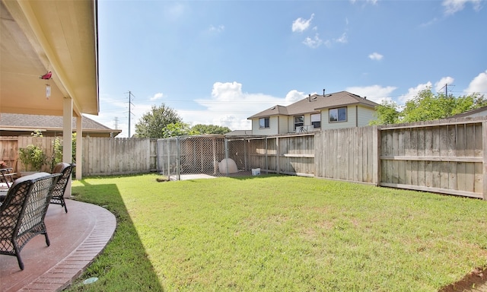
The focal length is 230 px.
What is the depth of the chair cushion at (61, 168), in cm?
443.2
